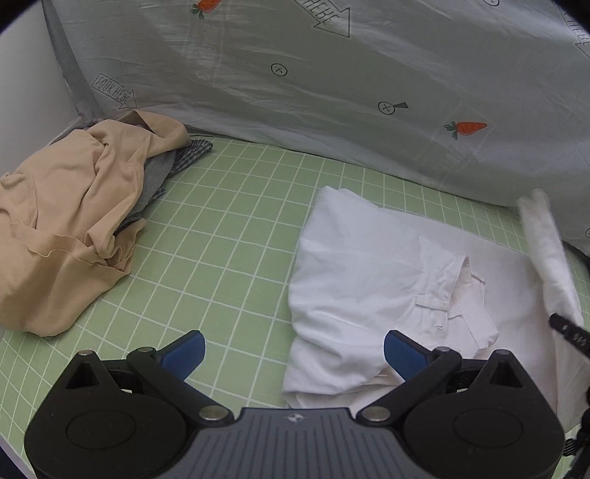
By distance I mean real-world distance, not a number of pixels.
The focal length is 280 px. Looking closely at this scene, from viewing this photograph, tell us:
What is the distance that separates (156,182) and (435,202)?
47.2 cm

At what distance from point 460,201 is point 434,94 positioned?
0.221 metres

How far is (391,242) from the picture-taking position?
297mm

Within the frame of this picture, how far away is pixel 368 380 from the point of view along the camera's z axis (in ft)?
0.672

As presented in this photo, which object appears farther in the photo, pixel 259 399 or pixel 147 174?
pixel 147 174

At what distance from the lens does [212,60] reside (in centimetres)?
37.2

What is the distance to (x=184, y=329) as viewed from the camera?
0.284m

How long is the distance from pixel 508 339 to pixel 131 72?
32.79 inches

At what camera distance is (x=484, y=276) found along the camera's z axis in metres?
0.335

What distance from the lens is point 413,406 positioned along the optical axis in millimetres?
63

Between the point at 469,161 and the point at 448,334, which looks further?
the point at 469,161

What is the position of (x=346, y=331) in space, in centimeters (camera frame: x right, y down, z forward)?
(4.3, 5.5, 23.1)

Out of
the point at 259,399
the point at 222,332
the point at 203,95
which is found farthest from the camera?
the point at 203,95

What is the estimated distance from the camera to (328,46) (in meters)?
0.304

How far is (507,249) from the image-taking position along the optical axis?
368 mm

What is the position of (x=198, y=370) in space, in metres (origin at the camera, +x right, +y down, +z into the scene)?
(-0.101, 0.106, 0.260)

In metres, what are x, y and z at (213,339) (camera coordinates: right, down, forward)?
(-0.088, 0.077, 0.281)

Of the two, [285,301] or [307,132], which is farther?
[307,132]

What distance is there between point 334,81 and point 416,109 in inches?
5.36

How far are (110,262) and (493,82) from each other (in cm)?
58.7

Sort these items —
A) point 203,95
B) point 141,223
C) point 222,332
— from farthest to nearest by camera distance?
1. point 203,95
2. point 141,223
3. point 222,332

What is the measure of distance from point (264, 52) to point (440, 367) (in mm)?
475

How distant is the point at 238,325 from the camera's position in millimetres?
293
